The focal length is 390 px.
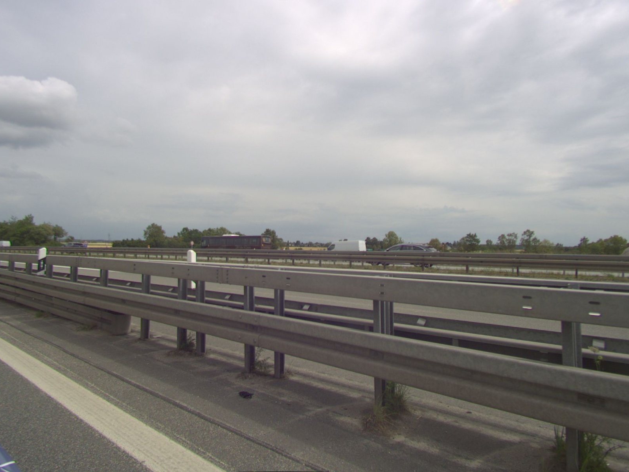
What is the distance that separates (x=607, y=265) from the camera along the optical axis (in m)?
15.2

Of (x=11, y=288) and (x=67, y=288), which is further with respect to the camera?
(x=11, y=288)

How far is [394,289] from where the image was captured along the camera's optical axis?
12.1m

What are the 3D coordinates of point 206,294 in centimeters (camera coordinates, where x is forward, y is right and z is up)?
(1093, -306, -160)

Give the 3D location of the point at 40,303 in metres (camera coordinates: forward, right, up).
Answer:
(7.88, -5.77, -1.39)

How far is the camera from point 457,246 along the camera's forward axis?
23379mm

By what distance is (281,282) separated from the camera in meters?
14.4

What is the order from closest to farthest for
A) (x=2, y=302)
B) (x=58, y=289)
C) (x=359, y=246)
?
(x=58, y=289)
(x=2, y=302)
(x=359, y=246)

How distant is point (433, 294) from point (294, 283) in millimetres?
4865

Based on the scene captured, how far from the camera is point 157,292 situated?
11500mm

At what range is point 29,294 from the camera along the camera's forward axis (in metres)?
7.95

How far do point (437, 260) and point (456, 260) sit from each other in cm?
85

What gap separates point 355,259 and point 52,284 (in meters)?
15.8

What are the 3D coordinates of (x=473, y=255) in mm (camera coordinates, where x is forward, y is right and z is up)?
(17993, 7061, -832)

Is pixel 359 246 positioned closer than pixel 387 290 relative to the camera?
No

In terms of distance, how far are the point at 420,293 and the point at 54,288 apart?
9.02 metres

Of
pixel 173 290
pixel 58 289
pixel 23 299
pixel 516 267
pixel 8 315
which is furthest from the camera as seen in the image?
pixel 516 267

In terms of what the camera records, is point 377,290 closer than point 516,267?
Yes

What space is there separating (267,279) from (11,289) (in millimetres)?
8535

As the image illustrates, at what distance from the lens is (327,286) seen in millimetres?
13165

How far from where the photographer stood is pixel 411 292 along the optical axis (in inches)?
460

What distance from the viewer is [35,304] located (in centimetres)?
790

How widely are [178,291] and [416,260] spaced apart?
1174 centimetres
